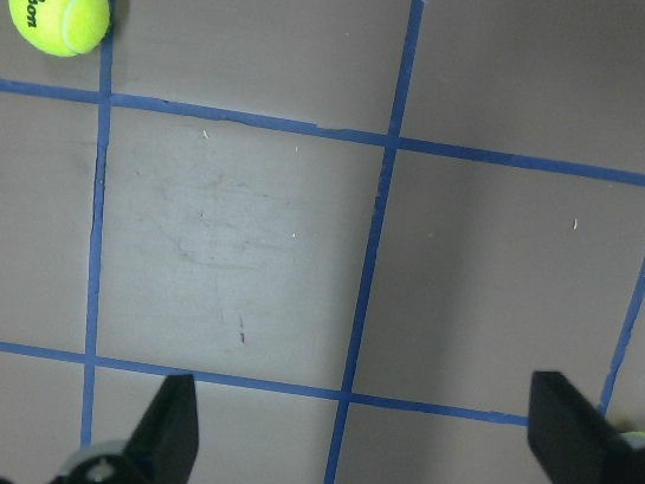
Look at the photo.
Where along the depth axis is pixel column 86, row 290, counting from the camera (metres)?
0.496m.

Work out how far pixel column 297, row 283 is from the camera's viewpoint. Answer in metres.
0.495m.

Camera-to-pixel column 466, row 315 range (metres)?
0.499m.

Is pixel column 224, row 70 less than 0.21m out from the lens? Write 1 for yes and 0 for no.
0

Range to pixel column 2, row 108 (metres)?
0.467m.

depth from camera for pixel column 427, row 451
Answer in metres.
0.523m.

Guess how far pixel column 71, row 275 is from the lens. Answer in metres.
0.493m.

